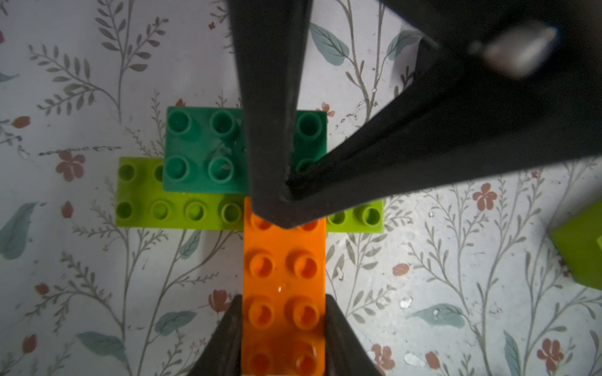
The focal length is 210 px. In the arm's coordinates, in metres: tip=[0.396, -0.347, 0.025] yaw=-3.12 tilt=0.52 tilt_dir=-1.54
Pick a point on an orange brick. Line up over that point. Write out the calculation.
Orange brick: pixel (283, 276)
Going straight down, the gripper lands at: (286, 304)
Gap right in the picture ≈ -0.001 m
Gap up in the picture ≈ 0.018 m
Picture right, in the arm's axes = (cos(yaw), sin(yaw)) = (cos(-3.12), sin(-3.12)) = (-1.000, -0.022)
Picture up, in the arm's axes = (-sin(yaw), cos(yaw)) = (0.022, -1.000)
Move = gap right · picture right + gap up · picture up = -0.001 · (-1.000, -0.022) + 0.018 · (0.022, -1.000) = (0.001, -0.018) m
Goal = tip + move = (0.396, -0.347) + (0.001, -0.018) = (0.397, -0.365) m
Distance to move = √(0.001² + (-0.018)²) = 0.018 m
Lined up to begin with (within 0.02 m)? 0.018 < 0.02, so yes
